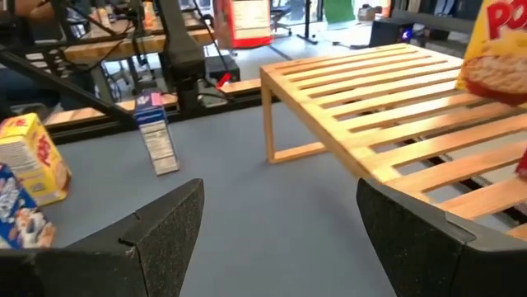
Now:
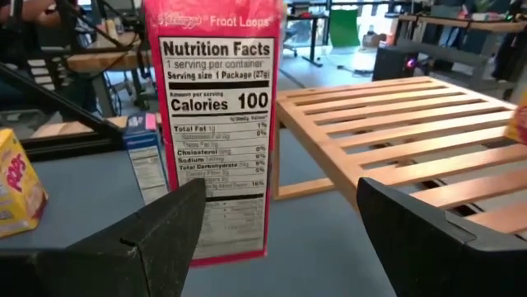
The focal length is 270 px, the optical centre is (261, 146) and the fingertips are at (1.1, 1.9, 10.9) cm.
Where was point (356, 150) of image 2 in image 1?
[344, 116]
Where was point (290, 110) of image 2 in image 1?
[279, 81]
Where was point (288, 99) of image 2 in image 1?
[276, 70]
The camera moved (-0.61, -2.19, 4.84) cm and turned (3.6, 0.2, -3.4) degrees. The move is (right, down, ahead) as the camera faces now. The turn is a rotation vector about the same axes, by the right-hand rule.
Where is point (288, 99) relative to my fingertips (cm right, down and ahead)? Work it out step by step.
Match in image 1: (276, 70)
Lens distortion: small
With the camera's turn undone = (276, 70) rotated by (-3.6, -0.2, 3.4) degrees = (279, 89)
Shift in y = 89 − 99 = -10 px
Pixels from centre = 89 − 146 = -57 px
Depth = (focal length × move down − pixels from centre × move ahead) ÷ shift = (270 × (-2.19) − (-57) × 4.84) ÷ (-10) = (-591.3 − (-275.88)) ÷ (-10) = -315.42 ÷ (-10) = 31.5 cm
Right of the camera = (x − centre x) × depth ÷ focal length = (288 − 261) × 31.5 ÷ 270 = 3.1 cm
Down from the camera = (y − centre y) × depth ÷ focal length = (99 − 146) × 31.5 ÷ 270 = -5.5 cm
From the fingertips = (right, down, depth) − fingertips = (3.1, -5.5, 31.5) − (1.1, 1.9, 10.9) = (2.0, -7.4, 20.6) cm
If I closed now, would that point be between the fingertips? no
